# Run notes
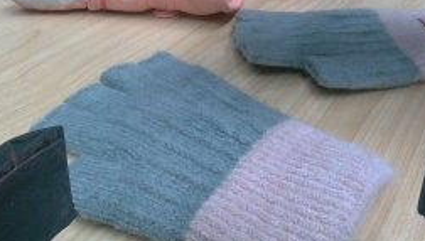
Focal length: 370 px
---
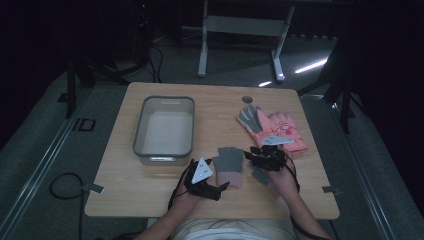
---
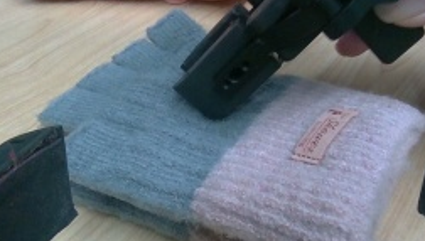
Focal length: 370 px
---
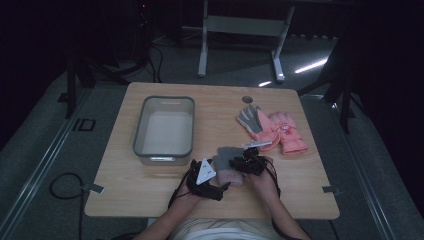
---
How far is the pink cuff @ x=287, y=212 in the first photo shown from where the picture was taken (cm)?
13.0

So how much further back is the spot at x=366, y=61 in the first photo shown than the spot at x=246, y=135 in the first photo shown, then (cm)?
5.9

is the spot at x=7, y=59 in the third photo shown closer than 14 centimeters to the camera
no

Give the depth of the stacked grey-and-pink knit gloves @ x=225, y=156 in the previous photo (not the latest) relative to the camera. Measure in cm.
13.2

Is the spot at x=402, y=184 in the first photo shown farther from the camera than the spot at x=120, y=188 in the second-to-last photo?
yes

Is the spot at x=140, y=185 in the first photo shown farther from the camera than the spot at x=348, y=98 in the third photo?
yes

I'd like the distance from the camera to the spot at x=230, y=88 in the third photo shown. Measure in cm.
14.3

